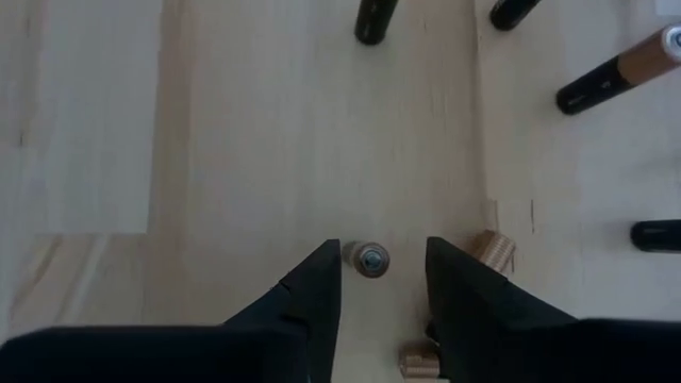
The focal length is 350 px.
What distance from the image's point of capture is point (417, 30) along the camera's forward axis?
0.155m

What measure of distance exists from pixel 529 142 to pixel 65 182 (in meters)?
0.192

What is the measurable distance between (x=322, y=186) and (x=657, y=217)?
0.495 feet

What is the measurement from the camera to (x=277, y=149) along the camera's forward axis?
0.465 ft

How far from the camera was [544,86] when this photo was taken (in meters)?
0.158

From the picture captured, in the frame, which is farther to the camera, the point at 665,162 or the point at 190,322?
the point at 665,162

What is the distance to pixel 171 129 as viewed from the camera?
139 millimetres

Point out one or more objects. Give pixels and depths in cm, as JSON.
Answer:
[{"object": "upright battery", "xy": [371, 259], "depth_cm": 9.8}]

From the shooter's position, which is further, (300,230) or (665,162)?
(665,162)

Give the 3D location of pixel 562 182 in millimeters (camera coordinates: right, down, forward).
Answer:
(97, -5, 152)

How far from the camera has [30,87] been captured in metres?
0.135

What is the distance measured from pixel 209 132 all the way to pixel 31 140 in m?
0.067

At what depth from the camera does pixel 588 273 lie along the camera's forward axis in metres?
0.148

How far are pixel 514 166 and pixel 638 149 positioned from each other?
0.063 metres

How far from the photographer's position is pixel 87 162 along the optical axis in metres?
0.134

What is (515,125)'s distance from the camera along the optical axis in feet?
0.504

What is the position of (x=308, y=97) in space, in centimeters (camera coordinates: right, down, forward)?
(-1.5, -4.1, 14.6)
